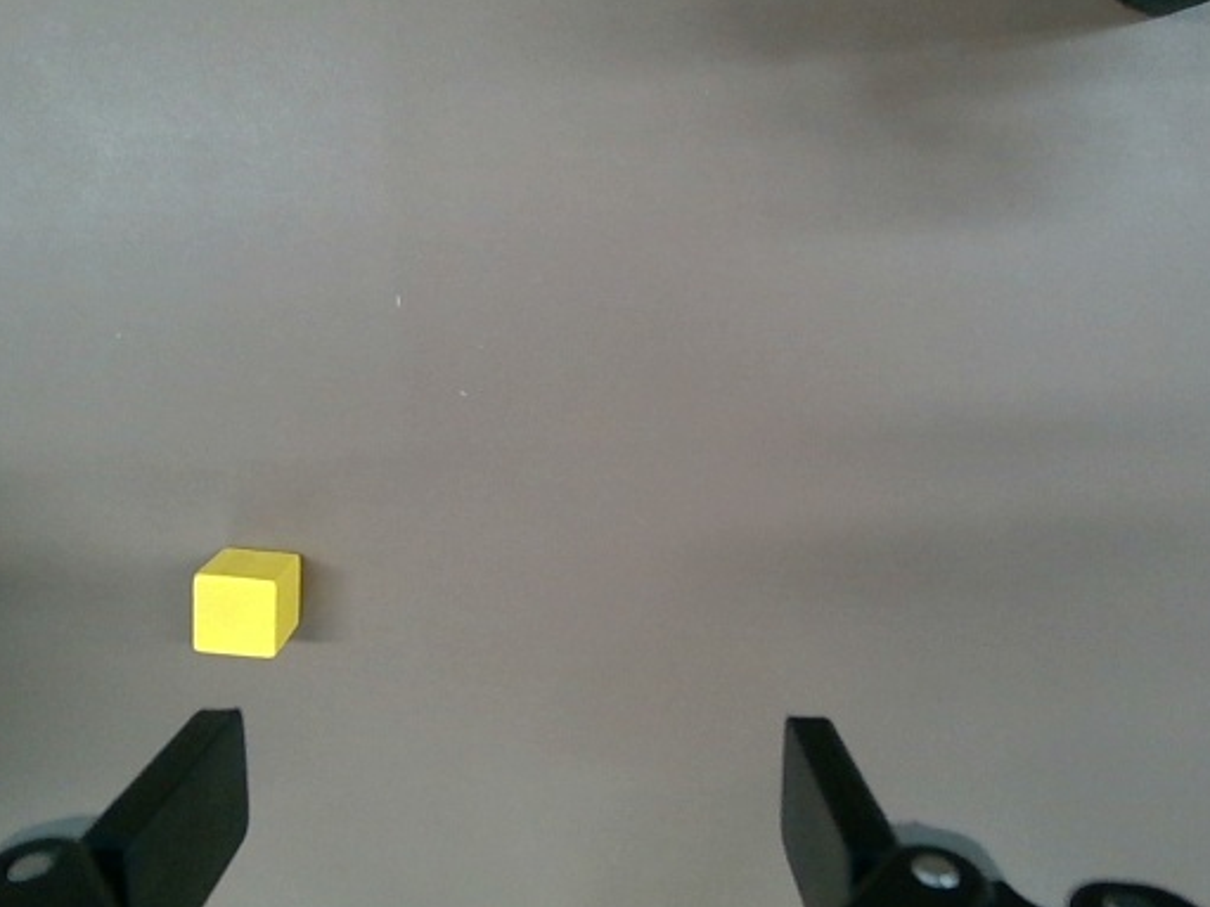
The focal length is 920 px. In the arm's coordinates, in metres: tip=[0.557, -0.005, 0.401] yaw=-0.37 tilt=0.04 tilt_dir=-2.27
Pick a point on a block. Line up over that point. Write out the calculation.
Block: pixel (249, 590)
Where the gripper would land: (567, 403)
Gap right in the picture: about -0.186 m
Gap up in the picture: about -0.102 m
Picture right, in the arm's axes = (cos(yaw), sin(yaw)) = (cos(-0.37), sin(-0.37)) = (0.932, -0.362)
Picture up, in the arm's axes = (-sin(yaw), cos(yaw)) = (0.362, 0.932)
Move = gap right * picture right + gap up * picture up = -0.186 * (0.932, -0.362) + (-0.102) * (0.362, 0.932) = (-0.210, -0.028) m
New position = tip + move = (0.557, -0.005) + (-0.210, -0.028) = (0.347, -0.033) m
Length of the move = sqrt((-0.210)^2 + (-0.028)^2) = 0.212 m
Already lined up (within 0.02 m)? 0.212 >= 0.02, so no
